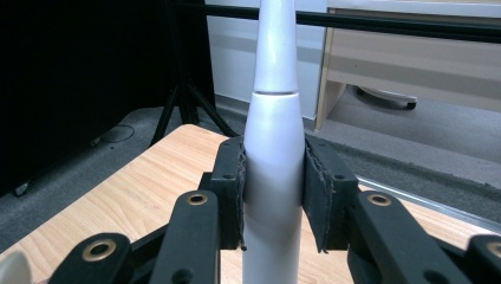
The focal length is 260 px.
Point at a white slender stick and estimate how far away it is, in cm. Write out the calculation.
Pixel: (273, 139)
Endpoints: (245, 141), (304, 142)
Size in the image = √((304 − 245)² + (142 − 141)²) = 59 px
Real size ≈ 2.1 cm
Distance = focal length × real size ÷ size in the image = 260 × 2.1 ÷ 59 = 9.3 cm
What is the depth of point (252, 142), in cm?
8.9
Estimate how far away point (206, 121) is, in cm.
171.7
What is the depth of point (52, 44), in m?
1.110
